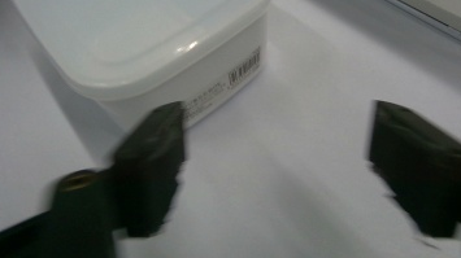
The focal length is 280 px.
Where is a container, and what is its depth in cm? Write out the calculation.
Location: (160, 39)
Endpoints: (38, 38), (265, 38)
Apparent span = 265 - 38 = 227 px
Physical span ~ 11.5 cm
Distance from the camera = focal length * physical span / apparent span = 280 * 11.5 / 227 = 14.2 cm
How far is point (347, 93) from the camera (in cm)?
18.6
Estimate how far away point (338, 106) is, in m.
0.181
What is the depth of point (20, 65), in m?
0.211
